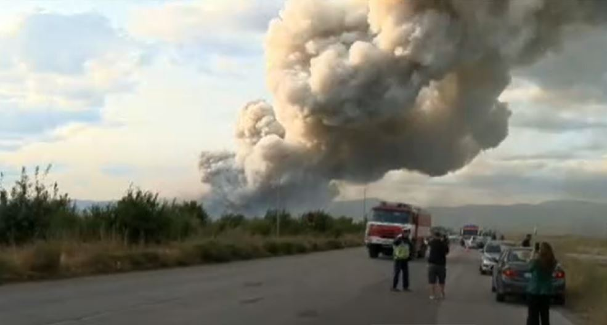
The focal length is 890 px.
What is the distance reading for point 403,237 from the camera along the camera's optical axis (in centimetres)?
2517

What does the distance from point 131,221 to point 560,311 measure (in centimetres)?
2368

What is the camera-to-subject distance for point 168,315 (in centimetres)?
1560

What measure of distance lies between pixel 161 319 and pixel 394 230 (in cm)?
3421

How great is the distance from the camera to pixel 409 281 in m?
29.4

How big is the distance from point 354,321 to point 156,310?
12.0 ft

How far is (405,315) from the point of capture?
57.2 ft

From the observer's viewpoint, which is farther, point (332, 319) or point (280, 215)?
point (280, 215)

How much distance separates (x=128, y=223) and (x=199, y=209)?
21.5 meters

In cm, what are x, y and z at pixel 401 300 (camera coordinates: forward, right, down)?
(2161, 238, 333)

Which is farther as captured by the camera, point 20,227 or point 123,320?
point 20,227

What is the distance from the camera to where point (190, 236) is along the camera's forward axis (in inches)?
1832

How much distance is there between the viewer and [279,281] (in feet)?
88.0

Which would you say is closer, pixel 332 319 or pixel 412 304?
pixel 332 319

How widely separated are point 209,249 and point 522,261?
2112 cm

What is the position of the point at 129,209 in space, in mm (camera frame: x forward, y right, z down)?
(40531, -7883, 2149)

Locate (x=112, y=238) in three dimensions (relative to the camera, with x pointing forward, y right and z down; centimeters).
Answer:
(3616, -775, 307)

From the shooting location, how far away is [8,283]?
77.6ft

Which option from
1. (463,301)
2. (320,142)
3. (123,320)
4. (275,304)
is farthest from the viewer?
(320,142)

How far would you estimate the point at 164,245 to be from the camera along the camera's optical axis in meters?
39.8

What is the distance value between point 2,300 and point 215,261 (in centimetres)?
2378

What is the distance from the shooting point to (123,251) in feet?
111

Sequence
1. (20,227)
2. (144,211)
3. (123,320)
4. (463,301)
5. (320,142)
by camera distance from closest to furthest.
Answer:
(123,320)
(463,301)
(20,227)
(144,211)
(320,142)
